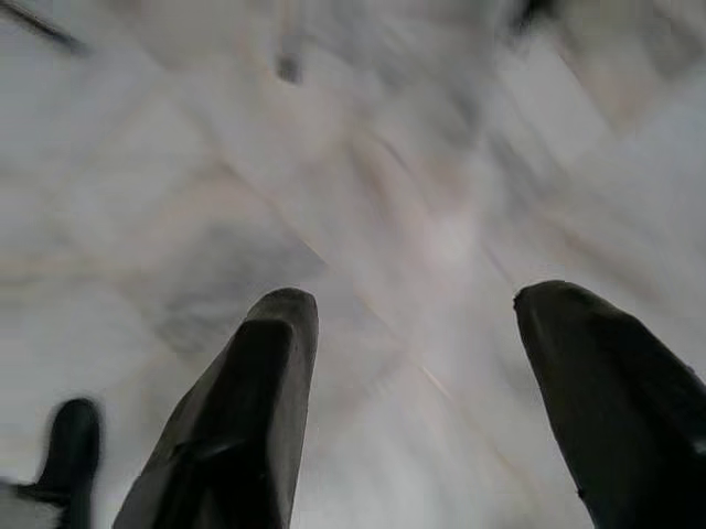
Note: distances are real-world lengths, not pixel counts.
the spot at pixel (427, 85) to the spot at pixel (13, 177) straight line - 72.2 cm
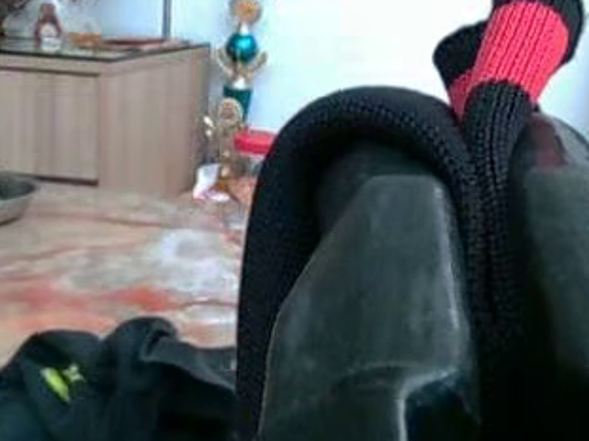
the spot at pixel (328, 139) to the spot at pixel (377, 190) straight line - 1.5 cm
